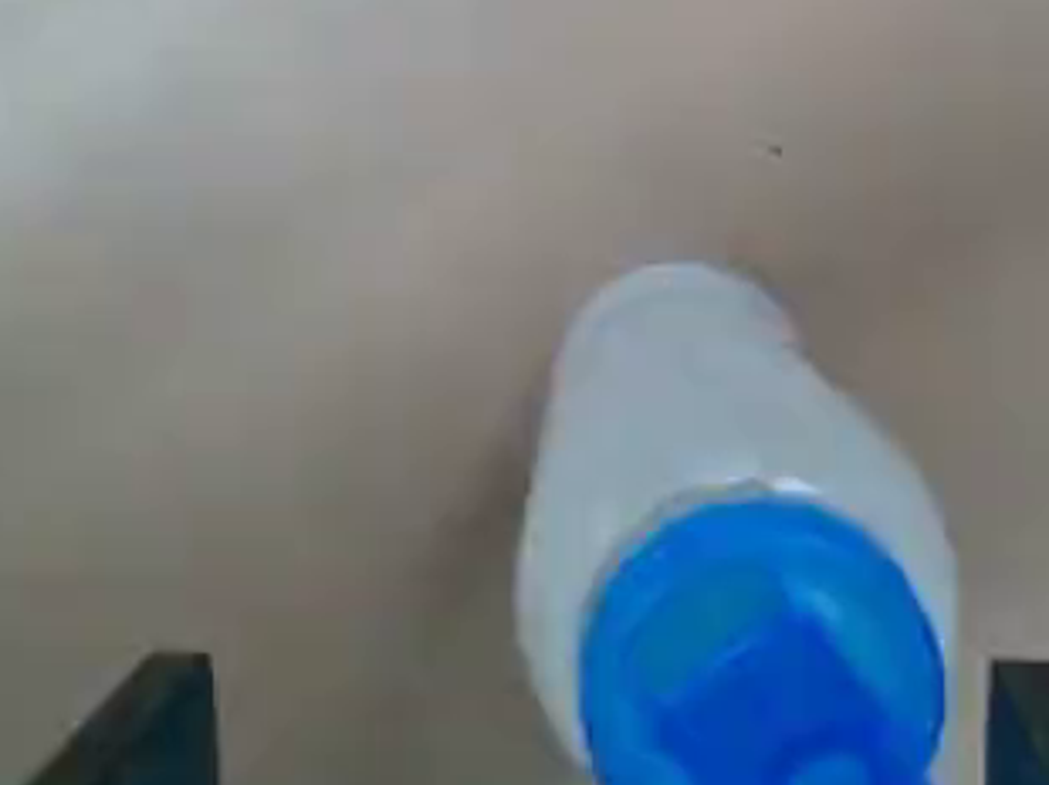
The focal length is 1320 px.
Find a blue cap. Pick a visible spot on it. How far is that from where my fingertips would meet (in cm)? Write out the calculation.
Where the fingertips would meet: at (609, 678), depth ≈ 15.6 cm
Blue cap: at (759, 647), depth ≈ 21.9 cm
Forward = object depth - fingertip depth = 21.9 - 15.6 = 6.3 cm
Right of the fingertips ≈ 2.2 cm
Down from the fingertips ≈ 1.6 cm
Total distance = √(forward² + right² + down²) = √(6.3² + 2.2² + 1.6²) = 6.9 cm
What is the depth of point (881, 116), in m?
0.45
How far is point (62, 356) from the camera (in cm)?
45.0
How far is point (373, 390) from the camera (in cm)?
45.6
